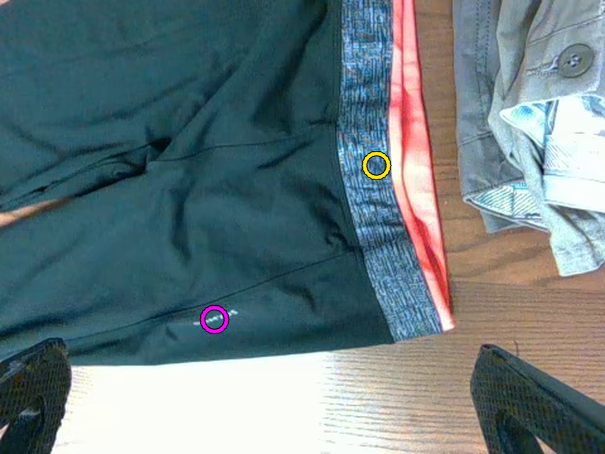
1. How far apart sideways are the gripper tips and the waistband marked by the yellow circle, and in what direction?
Right by 8.0 centimetres.
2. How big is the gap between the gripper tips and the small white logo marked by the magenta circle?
26.8 centimetres.
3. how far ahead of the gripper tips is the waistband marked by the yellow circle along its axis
23.5 centimetres.
